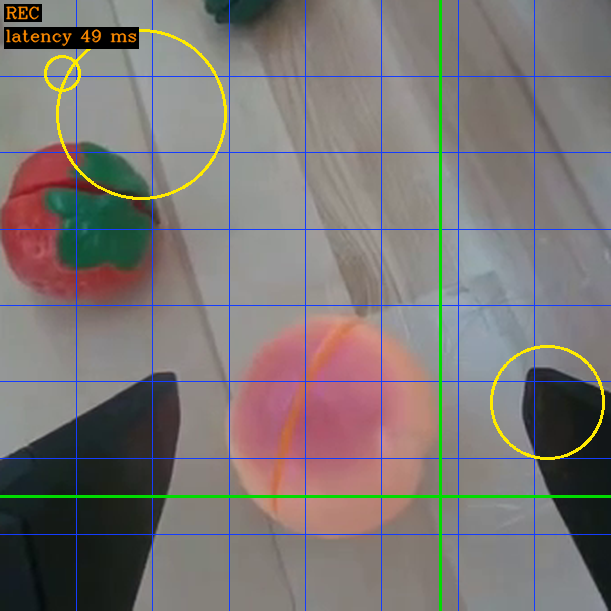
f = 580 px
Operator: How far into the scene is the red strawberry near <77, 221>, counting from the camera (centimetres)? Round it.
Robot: 15 cm
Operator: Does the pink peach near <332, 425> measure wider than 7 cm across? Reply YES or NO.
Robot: NO
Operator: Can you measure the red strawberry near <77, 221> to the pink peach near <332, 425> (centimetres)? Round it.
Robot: 9 cm
